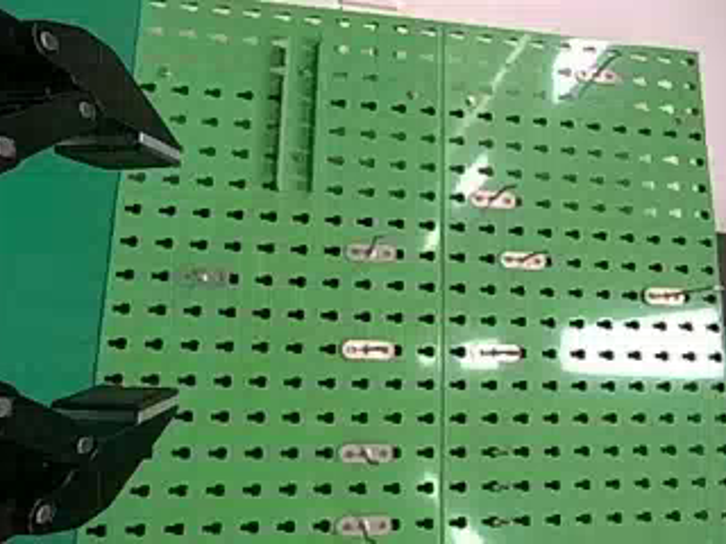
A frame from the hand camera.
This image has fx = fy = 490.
Depth estimate for the spot at [237, 60], please. Use centimeters. Tell me briefly.

Depth: 88.7 cm.

If you measured straight from the spot at [668, 515] to the spot at [241, 196] with a ruler, what would you get (centimeters)? Tell me briefly.

Approximately 91.9 cm.

For this image, determine the depth of the spot at [241, 196]. Use centimeters. Answer in a sentence.

I'd estimate 84.4 cm.

Please report the distance between the lens and the spot at [543, 395]. Use centimeters. Tell me briefly.

Maybe 82.6 cm.

camera to the spot at [486, 245] distance pls
Use centimeters. Answer in a sentence.

It's 86.5 cm away.

